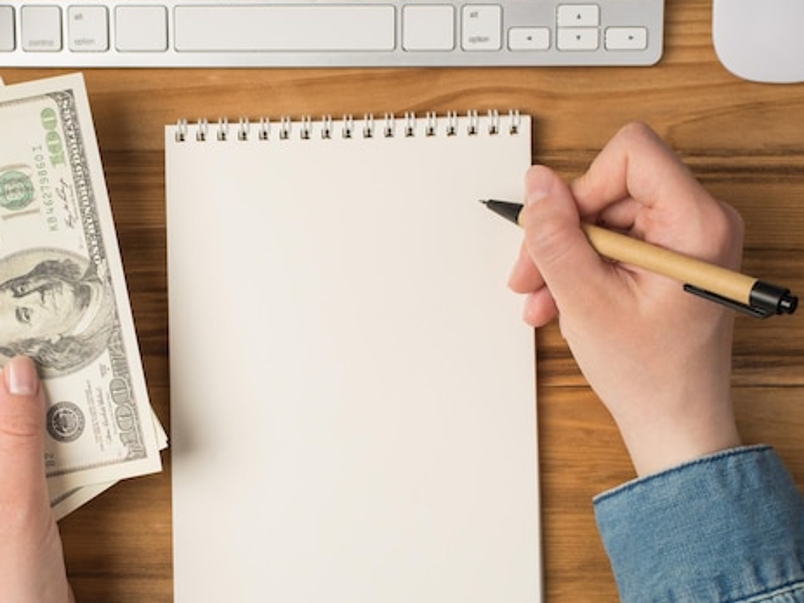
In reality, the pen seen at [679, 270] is 0.9 cm wide.
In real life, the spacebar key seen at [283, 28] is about 8.8 cm long.
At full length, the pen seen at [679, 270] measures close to 12.1 cm.
